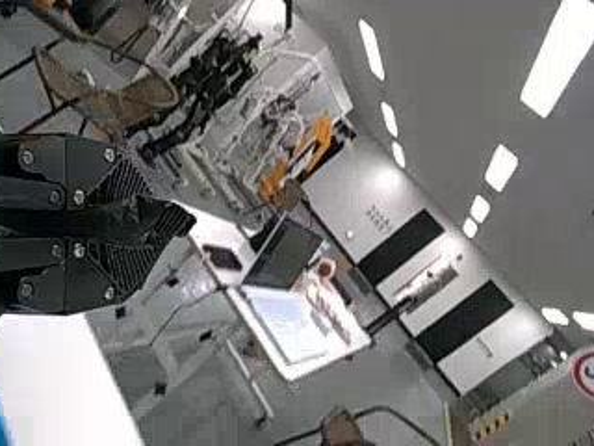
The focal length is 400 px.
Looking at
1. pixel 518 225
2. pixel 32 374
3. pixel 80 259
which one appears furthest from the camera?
pixel 518 225

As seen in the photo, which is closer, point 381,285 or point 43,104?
point 43,104

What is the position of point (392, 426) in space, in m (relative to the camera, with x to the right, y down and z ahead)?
(0.966, 2.067, 4.113)

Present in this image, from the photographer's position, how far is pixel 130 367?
161.0 centimetres

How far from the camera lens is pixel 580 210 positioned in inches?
159.39

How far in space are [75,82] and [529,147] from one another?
3964 mm

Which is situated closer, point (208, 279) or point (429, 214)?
point (208, 279)

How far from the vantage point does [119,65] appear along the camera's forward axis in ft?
14.886

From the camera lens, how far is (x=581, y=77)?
2742 mm

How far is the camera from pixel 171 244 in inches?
105.38

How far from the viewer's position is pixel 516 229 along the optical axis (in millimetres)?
5974

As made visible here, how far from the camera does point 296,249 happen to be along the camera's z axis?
124.4 cm

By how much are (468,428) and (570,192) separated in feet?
17.091

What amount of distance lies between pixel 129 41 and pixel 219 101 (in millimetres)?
1013

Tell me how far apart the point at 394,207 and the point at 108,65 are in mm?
6290

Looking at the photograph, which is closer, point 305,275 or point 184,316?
point 305,275

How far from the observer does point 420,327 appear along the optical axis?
888.7cm

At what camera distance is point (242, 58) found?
3.113m

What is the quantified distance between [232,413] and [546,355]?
8.773m

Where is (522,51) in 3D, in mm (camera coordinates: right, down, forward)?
(1690, -1292, 3049)

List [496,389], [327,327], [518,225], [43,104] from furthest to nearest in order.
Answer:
[496,389] → [518,225] → [43,104] → [327,327]

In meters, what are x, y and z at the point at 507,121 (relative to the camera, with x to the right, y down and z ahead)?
(2.074, -1.001, 4.016)

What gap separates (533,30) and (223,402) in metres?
3.072
